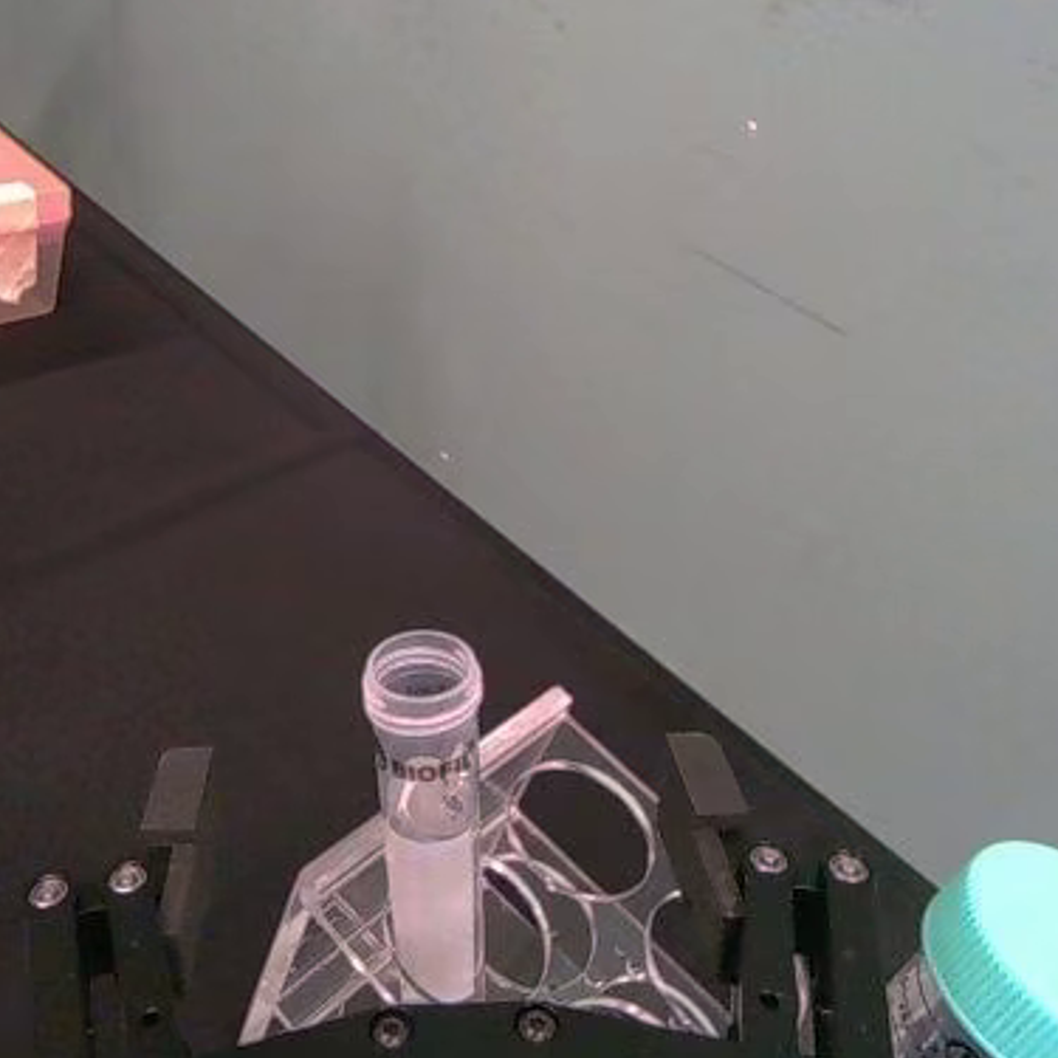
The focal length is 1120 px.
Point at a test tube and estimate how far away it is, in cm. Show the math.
Pixel: (424, 675)
Edge pixels: (385, 815), (478, 815)
Apparent size = 478 − 385 = 93 px
Real size ≈ 1.5 cm
Distance = focal length × real size / apparent size = 1120 × 1.5 / 93 = 18.1 cm
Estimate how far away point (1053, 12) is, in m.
0.54
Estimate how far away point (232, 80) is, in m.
0.96
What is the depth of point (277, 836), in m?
0.28
